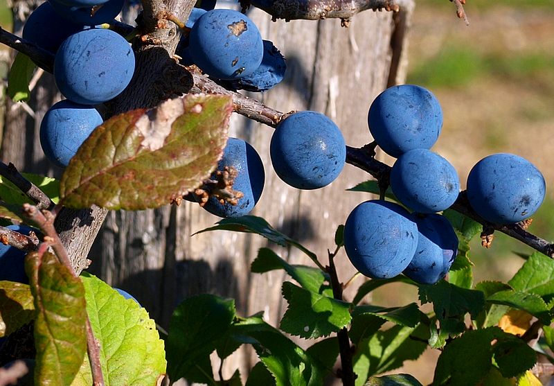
- Would a ruler show the blue berry at 93,66 as wider than 2.9 cm?
- No
- Would a 3 cm slot accommodate the green leaf at 149,155 widthwise?
- Yes
- How long would a straight line from the blue berry at 93,66 to the ripe blue plum at 505,188 be (cm)?
- 7.0 cm
- How long would the green leaf at 149,155 be if I held it up to a ruler (cm)?
- 2.7 cm
- Out of the ripe blue plum at 505,188 and the brown twig at 64,259, which is closer in?
- The brown twig
- Hey, how wide's the ripe blue plum at 505,188 (cm)?
- 1.2 cm
